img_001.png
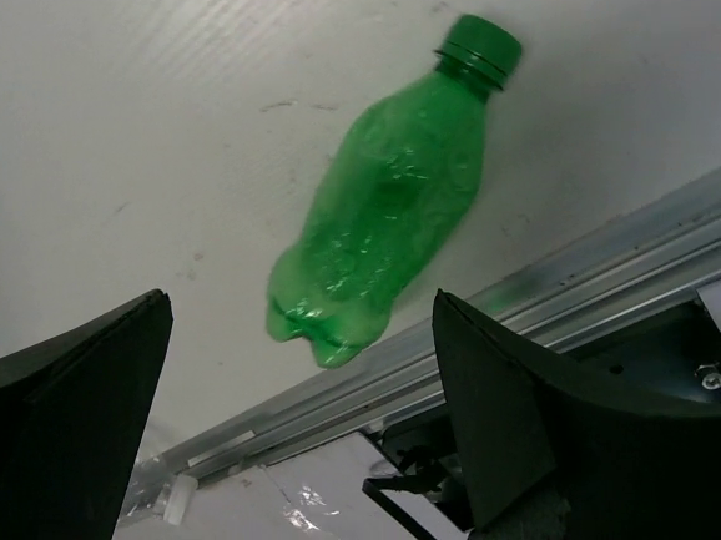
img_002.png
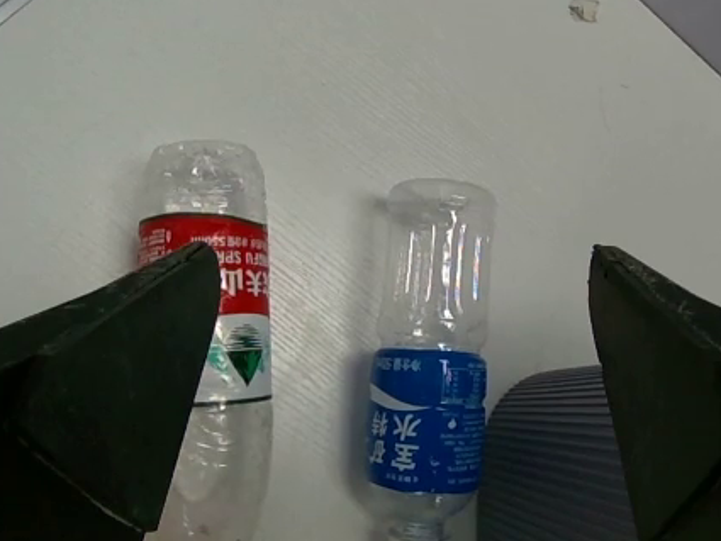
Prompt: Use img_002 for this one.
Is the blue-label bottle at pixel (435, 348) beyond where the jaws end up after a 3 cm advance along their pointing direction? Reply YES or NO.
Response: YES

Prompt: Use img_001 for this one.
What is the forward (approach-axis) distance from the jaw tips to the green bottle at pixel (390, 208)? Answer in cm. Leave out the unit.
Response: 5.3

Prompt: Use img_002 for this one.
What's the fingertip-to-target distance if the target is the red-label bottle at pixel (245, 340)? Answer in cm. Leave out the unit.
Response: 18.6

